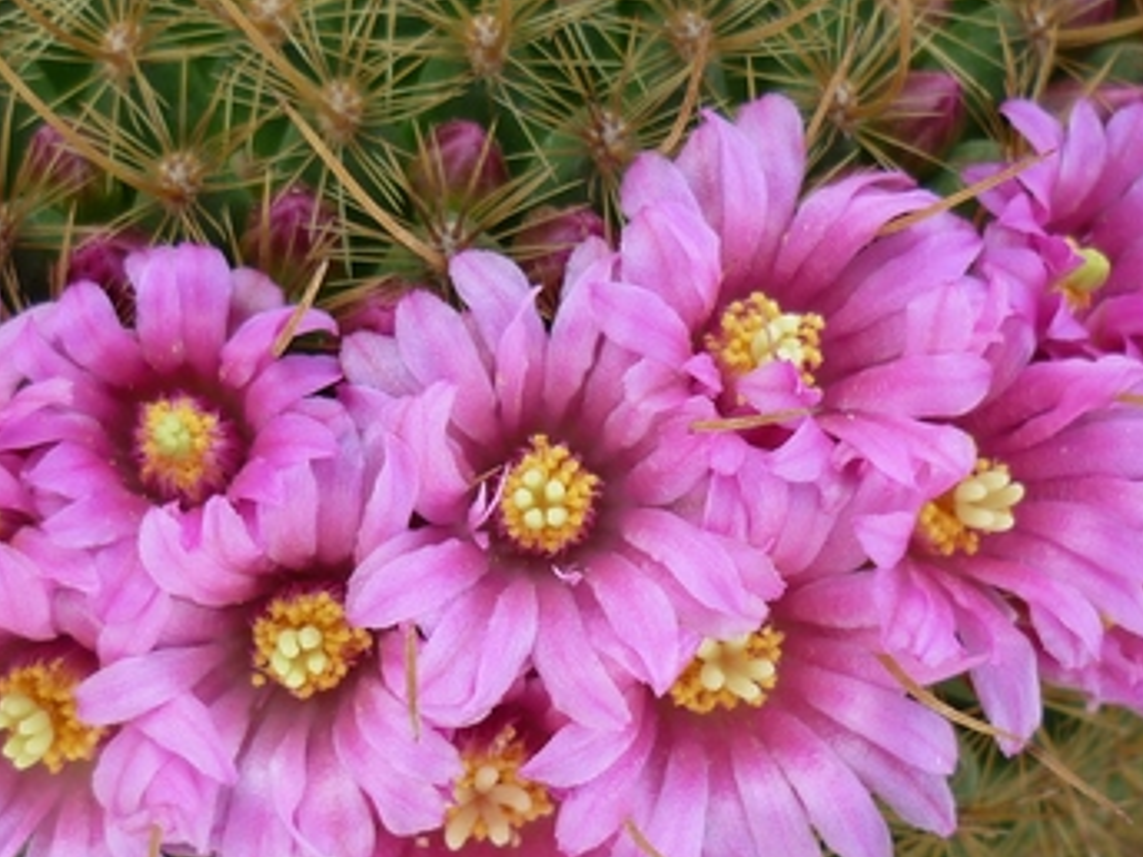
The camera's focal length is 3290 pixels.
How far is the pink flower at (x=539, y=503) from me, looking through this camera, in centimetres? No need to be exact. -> 12 centimetres
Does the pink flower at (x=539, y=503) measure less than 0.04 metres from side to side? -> Yes
